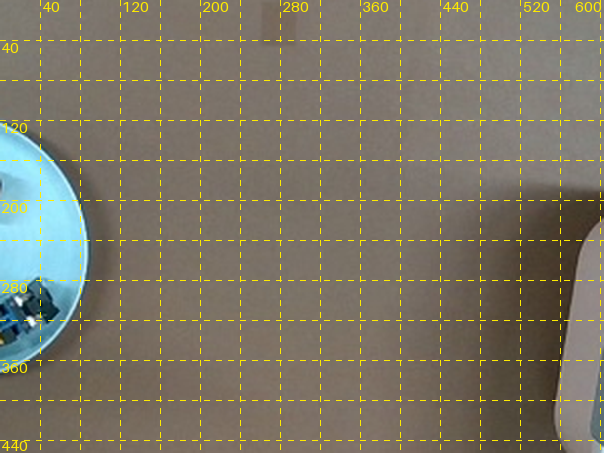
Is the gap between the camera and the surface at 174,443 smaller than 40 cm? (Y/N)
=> N
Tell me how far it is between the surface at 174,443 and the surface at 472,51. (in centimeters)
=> 35.0 cm
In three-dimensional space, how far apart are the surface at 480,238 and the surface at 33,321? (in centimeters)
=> 31.5 cm
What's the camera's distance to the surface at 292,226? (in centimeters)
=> 55.2 cm
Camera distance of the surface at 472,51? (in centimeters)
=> 54.6 cm
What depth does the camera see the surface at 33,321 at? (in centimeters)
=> 51.8 cm
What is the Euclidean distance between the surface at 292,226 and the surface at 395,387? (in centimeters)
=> 13.9 cm
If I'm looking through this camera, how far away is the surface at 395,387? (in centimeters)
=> 56.6 cm
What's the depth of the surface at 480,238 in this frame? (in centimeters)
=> 55.8 cm
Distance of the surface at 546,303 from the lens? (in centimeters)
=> 56.5 cm
